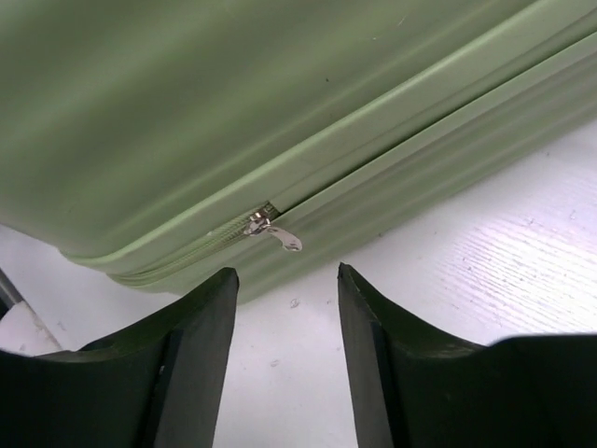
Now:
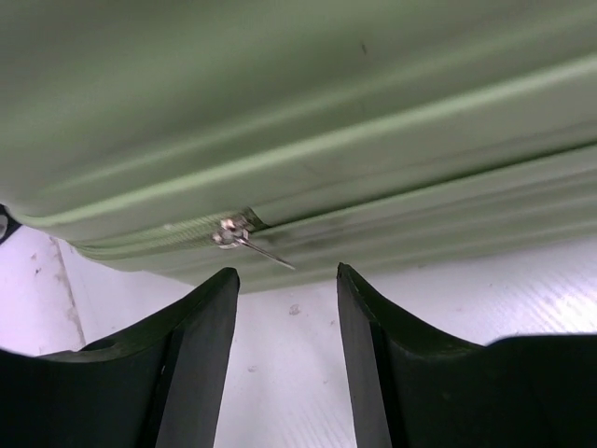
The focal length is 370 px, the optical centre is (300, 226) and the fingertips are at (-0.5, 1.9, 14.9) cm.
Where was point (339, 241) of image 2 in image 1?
[331, 216]
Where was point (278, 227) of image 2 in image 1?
[288, 212]
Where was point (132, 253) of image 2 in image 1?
[183, 264]
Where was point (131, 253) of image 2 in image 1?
[182, 264]
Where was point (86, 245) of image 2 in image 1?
[140, 272]
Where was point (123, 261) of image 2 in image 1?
[172, 276]
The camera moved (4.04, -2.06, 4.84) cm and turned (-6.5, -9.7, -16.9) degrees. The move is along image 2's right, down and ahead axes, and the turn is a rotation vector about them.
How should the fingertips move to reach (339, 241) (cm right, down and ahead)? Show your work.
In image 1: (331, 216)
Lens distortion: small
With the camera's turn undone = (331, 216) rotated by (6.5, 9.7, 16.9) degrees = (403, 193)
Parallax in x = 403 − 339 = 64 px
Pixels from centre = 403 − 300 = 103 px
Depth = (focal length × move right − pixels from centre × move ahead) ÷ parallax = (370 × 4.04 − 103 × 4.84) ÷ 64 = (1494.8 − 498.52) ÷ 64 = 996.28 ÷ 64 = 15.6 cm
Right of the camera = (x − centre x) × depth ÷ focal length = (339 − 300) × 15.6 ÷ 370 = 1.6 cm
Down from the camera = (y − centre y) × depth ÷ focal length = (241 − 226) × 15.6 ÷ 370 = 0.6 cm
Offset = (right, down, depth) − fingertips = (1.6, 0.6, 15.6) − (-0.5, 1.9, 14.9) = (2.1, -1.3, 0.7) cm
Between the fingers? maybe
